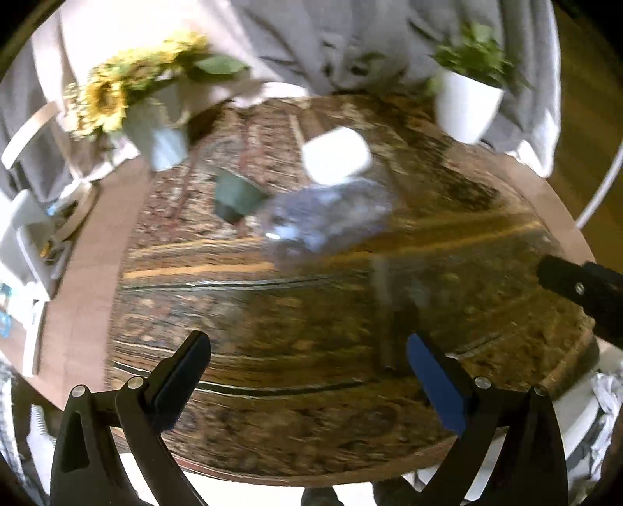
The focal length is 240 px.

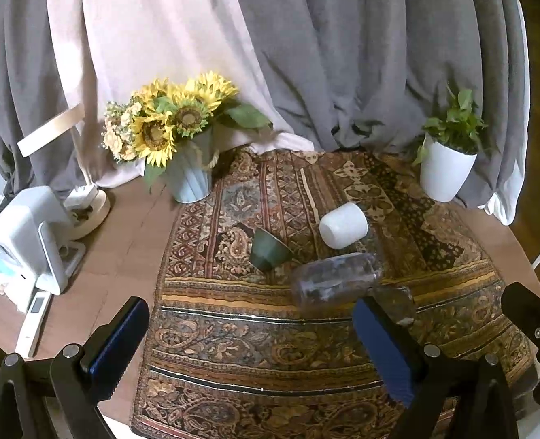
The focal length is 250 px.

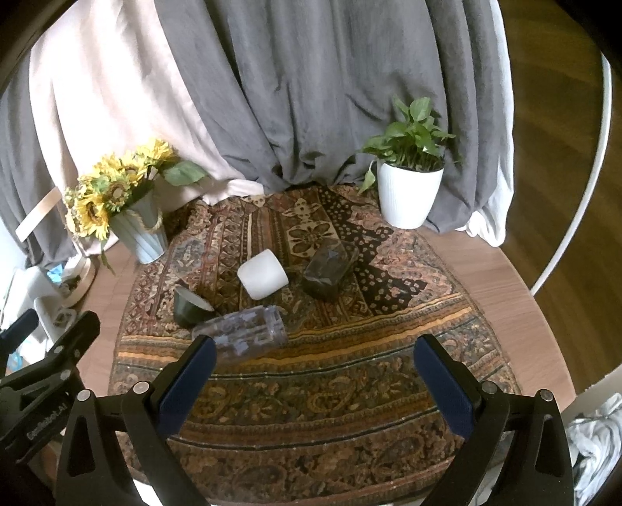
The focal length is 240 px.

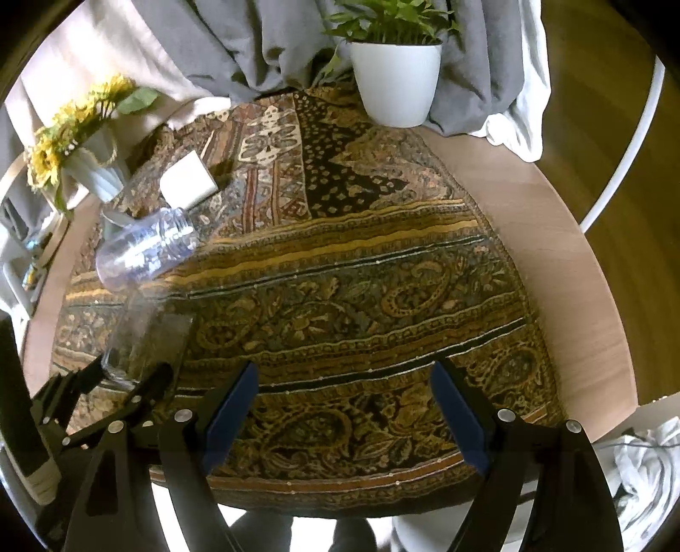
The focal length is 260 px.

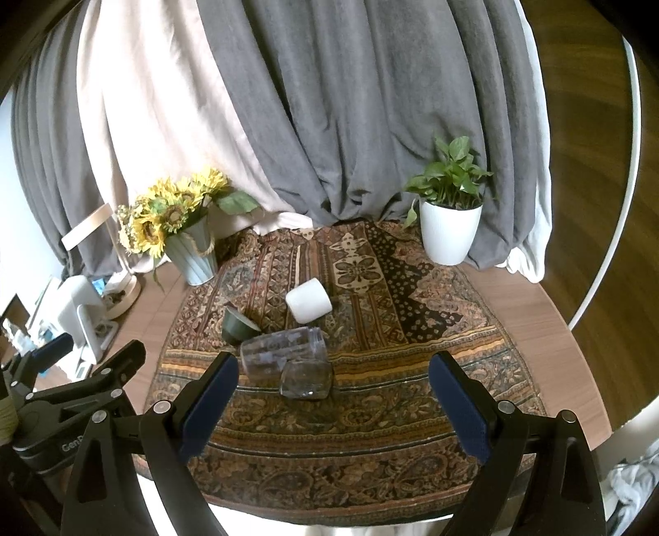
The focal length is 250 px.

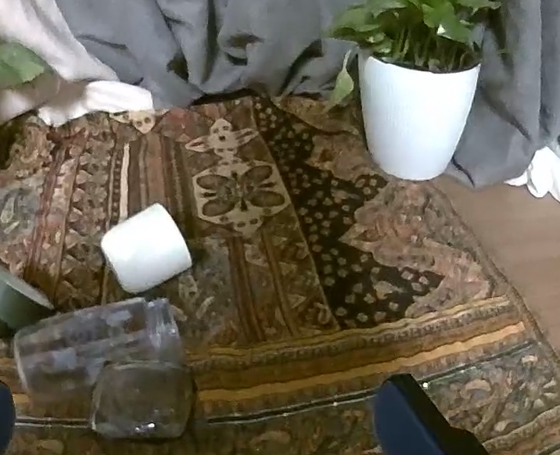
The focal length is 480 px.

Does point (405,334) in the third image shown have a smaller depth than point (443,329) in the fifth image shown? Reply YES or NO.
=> YES
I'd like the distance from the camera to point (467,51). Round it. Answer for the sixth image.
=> 46 cm
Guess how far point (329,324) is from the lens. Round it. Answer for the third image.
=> 35 cm
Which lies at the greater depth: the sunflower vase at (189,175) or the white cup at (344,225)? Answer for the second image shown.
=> The sunflower vase
